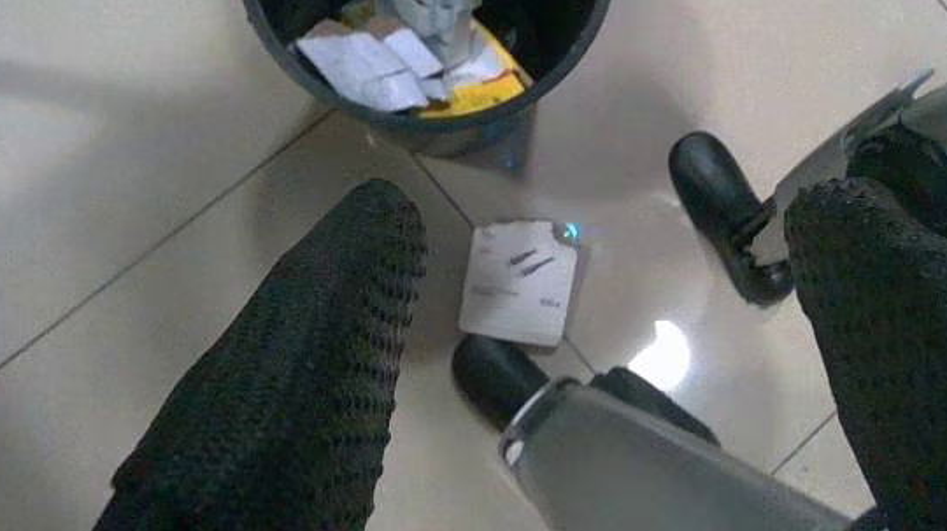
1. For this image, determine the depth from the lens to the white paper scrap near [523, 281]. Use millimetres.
661 mm from the camera.
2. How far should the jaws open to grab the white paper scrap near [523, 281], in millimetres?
Something like 104 mm.
